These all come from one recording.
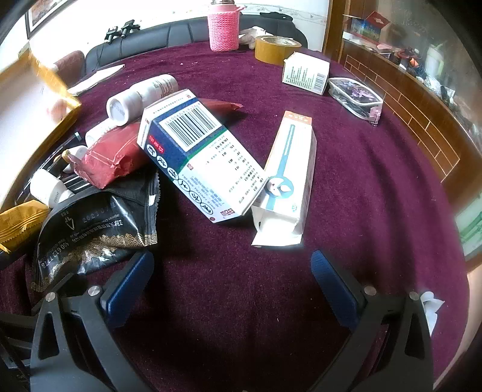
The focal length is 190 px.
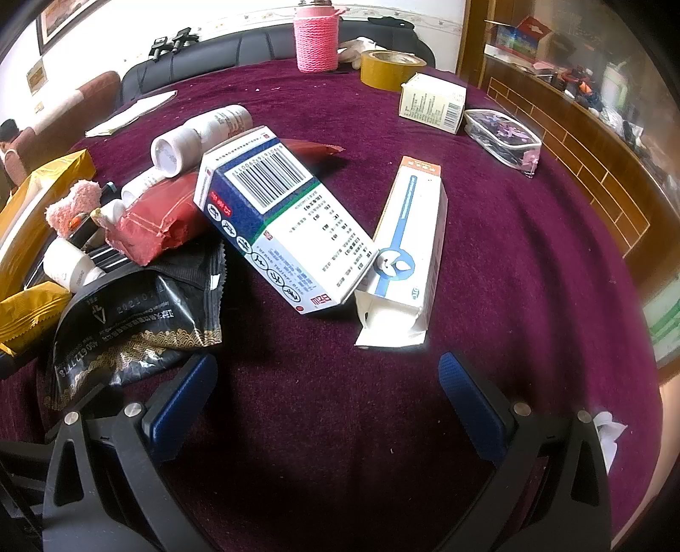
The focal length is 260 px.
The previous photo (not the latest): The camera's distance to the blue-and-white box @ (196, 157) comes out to 9cm.
